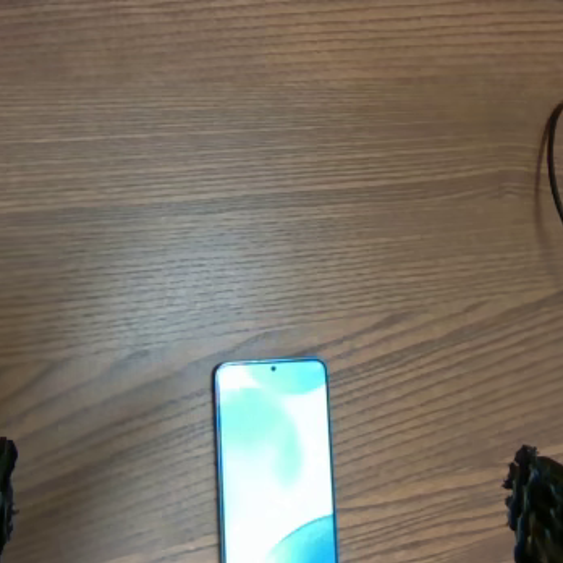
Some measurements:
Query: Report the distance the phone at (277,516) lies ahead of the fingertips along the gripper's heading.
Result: About 6.4 inches
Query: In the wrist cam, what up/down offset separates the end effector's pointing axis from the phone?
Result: Down: 7.8 inches
